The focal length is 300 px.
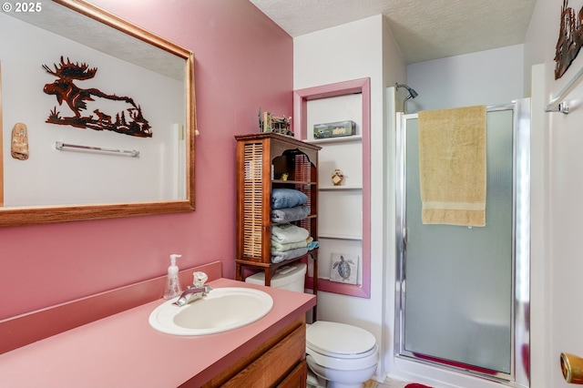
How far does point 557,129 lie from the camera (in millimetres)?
1448

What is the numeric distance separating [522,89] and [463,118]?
1.01m

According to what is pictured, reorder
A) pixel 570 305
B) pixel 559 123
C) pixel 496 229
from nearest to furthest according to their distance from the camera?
pixel 570 305, pixel 559 123, pixel 496 229

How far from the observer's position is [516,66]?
2492 millimetres

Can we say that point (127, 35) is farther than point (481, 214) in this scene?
No

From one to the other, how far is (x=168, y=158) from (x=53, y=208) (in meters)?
0.48

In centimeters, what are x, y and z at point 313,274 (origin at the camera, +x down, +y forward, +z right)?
(57, 214, 16)

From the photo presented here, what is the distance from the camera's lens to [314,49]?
2.29 meters

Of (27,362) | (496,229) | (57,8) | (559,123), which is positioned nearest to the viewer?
(27,362)

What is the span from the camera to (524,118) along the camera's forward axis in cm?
183

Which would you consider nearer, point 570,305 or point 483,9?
point 570,305

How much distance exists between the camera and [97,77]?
1.09 m

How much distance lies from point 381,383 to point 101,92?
2306 millimetres

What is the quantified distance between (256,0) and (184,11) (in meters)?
0.62

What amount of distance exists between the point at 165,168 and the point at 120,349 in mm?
733

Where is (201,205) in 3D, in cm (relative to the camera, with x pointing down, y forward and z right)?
(6, 151, -45)

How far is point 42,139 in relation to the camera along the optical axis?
0.94 m

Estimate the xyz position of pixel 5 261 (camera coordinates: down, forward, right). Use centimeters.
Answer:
(20, 87, -83)

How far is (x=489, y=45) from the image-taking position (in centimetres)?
250

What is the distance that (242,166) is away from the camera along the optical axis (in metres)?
1.67

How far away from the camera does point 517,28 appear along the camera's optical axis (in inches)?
86.8

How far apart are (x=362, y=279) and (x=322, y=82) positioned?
148 centimetres

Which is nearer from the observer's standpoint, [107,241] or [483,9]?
[107,241]
